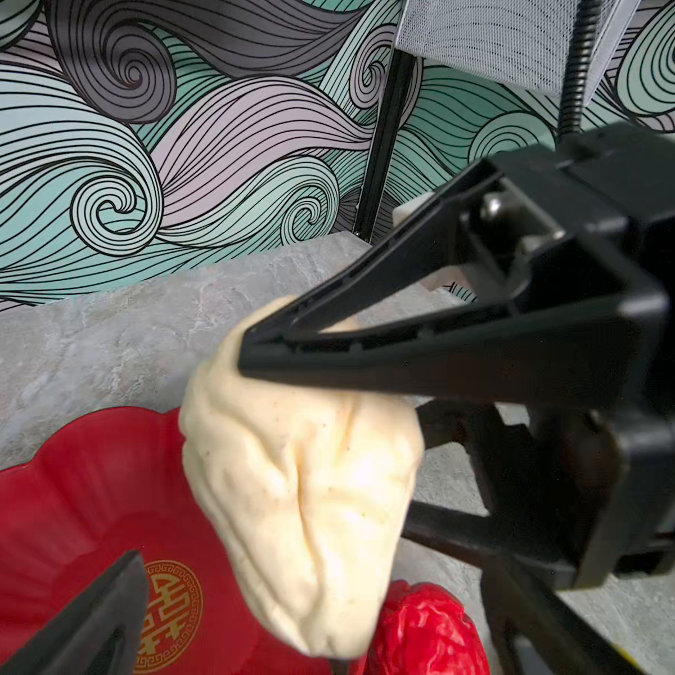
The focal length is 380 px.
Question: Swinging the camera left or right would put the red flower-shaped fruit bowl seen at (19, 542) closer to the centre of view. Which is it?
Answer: left

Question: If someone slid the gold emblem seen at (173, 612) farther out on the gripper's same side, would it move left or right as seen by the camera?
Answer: left

